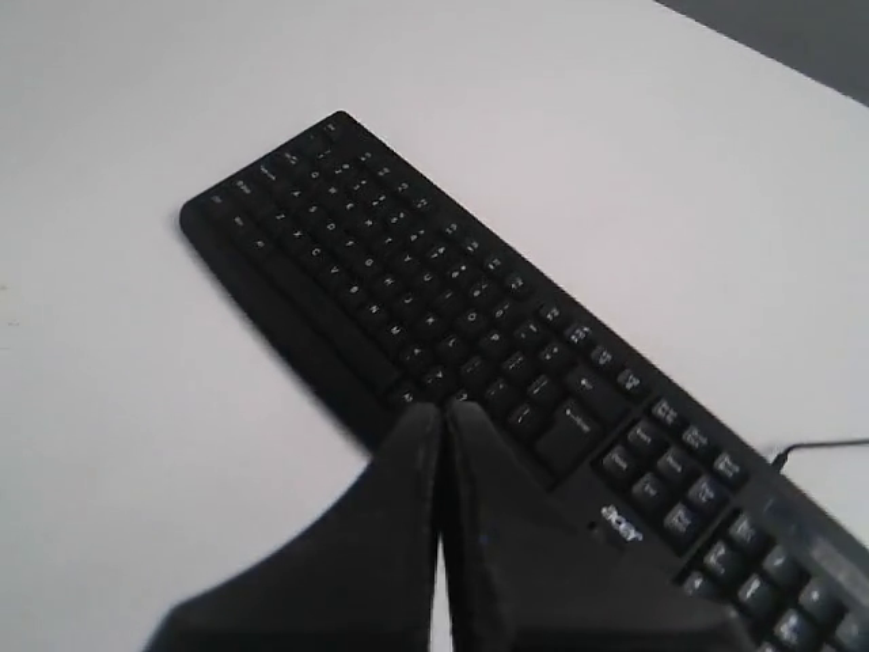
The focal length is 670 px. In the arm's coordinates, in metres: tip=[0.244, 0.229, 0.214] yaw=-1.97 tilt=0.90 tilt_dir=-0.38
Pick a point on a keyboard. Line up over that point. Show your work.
Keyboard: pixel (394, 302)
Where the gripper would land: (433, 623)
Error right in the image ≈ -0.024 m
Error up in the image ≈ 0.168 m
Image right, in the arm's axes = (cos(yaw), sin(yaw)) = (cos(-1.97), sin(-1.97)) = (-0.389, -0.921)
Image up, in the arm's axes = (-sin(yaw), cos(yaw)) = (0.921, -0.389)
Move = error right · image right + error up · image up = -0.024 · (-0.389, -0.921) + 0.168 · (0.921, -0.389) = (0.164, -0.043) m
New position = tip + move = (0.244, 0.229) + (0.164, -0.043) = (0.408, 0.186) m
Distance to move = √(0.164² + (-0.043)²) = 0.170 m
Lined up already (within 0.02 m)? 0.170 ≥ 0.02, so no
